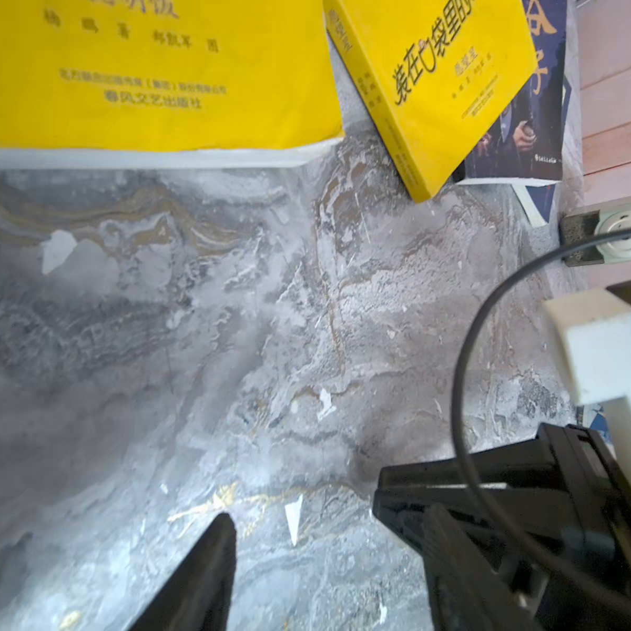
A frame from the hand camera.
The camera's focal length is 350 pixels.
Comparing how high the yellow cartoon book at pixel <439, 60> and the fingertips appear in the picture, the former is higher.
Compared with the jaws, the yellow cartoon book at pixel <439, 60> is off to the right.
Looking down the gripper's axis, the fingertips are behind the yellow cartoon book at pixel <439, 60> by 0.18 meters.
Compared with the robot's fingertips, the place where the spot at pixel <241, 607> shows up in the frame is lower.
